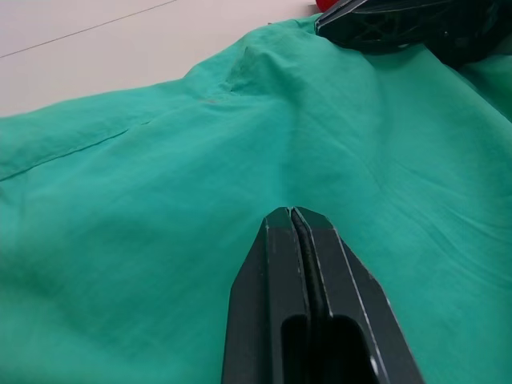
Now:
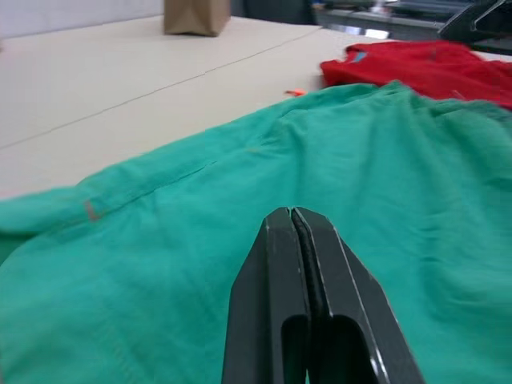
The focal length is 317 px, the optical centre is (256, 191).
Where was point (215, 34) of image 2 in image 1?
out of view
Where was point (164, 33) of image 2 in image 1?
out of view
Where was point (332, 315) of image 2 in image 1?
on the gripper
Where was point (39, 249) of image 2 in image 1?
out of view
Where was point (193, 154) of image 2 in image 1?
[103, 117]
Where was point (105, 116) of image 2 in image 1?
[12, 70]
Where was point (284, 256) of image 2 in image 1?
on the gripper
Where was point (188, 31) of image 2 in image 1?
out of view
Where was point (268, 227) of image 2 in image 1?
on the gripper
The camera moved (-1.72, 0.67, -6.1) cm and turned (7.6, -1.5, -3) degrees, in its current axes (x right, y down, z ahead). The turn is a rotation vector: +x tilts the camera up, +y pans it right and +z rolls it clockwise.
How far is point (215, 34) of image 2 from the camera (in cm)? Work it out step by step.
In image 1: out of view, so can't triangulate
Depth: about 58.1 cm
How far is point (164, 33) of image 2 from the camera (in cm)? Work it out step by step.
In image 1: out of view, so can't triangulate
Depth: about 58.8 cm
